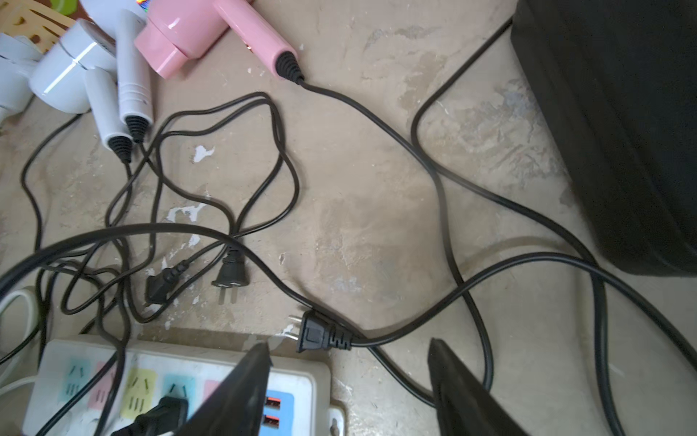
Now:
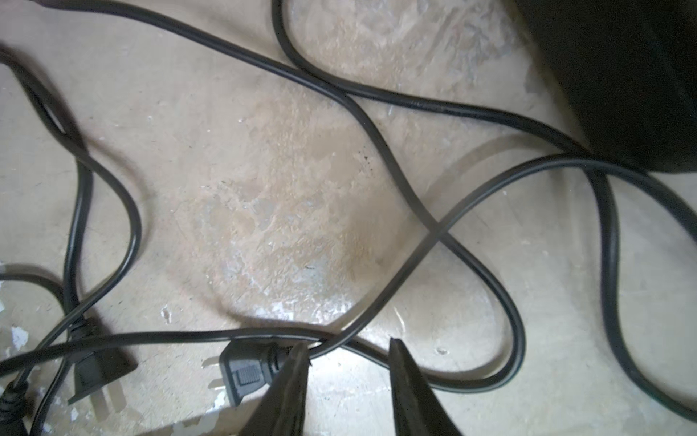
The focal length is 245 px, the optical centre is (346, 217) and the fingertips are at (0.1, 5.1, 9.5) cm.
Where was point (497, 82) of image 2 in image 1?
[540, 191]
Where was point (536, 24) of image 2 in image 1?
[572, 166]
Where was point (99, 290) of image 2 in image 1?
[252, 229]
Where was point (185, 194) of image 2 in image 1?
[325, 193]
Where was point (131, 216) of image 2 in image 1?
[295, 193]
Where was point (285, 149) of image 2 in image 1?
[393, 187]
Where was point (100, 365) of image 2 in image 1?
[236, 270]
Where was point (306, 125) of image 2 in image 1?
[410, 179]
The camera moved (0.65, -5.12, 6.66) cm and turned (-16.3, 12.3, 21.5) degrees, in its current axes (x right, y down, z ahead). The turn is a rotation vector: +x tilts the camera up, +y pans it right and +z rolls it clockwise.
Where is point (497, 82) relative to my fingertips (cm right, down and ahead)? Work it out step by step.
Same point in image 1: (540, 191)
Lens distortion: small
With the camera's turn undone = (540, 191) rotated by (16.3, -12.3, -21.5) degrees = (448, 65)
Parallax in x = 448 − 497 = -49 px
Pixels from centre = 448 − 346 = 102 px
Depth = (focal length × move right − pixels from centre × move ahead) ÷ parallax = (245 × 0.65 − 102 × 6.66) ÷ (-49) = (159.25 − 679.32) ÷ (-49) = -520.07 ÷ (-49) = 10.6 cm
Right of the camera ≈ 6.5 cm
Down from the camera ≈ -5.5 cm
From the fingertips = (right, down, depth) − fingertips = (6.5, -5.5, 10.6) − (0.1, 5.1, 9.5) = (6.4, -10.6, 1.1) cm
Between the fingers? no
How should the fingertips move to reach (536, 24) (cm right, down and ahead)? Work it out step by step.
Same point in image 1: (572, 166)
Lens distortion: small
With the camera's turn undone = (572, 166) rotated by (16.3, -12.3, -21.5) degrees = (470, 29)
Parallax in x = 470 − 536 = -66 px
Pixels from centre = 470 − 346 = 124 px
Depth = (focal length × move right − pixels from centre × move ahead) ÷ parallax = (245 × 0.65 − 124 × 6.66) ÷ (-66) = (159.25 − 825.84) ÷ (-66) = -666.59 ÷ (-66) = 10.1 cm
Right of the camera ≈ 7.9 cm
Down from the camera ≈ -7.4 cm
From the fingertips = (right, down, depth) − fingertips = (7.9, -7.4, 10.1) − (0.1, 5.1, 9.5) = (7.8, -12.5, 0.6) cm
Between the fingers? no
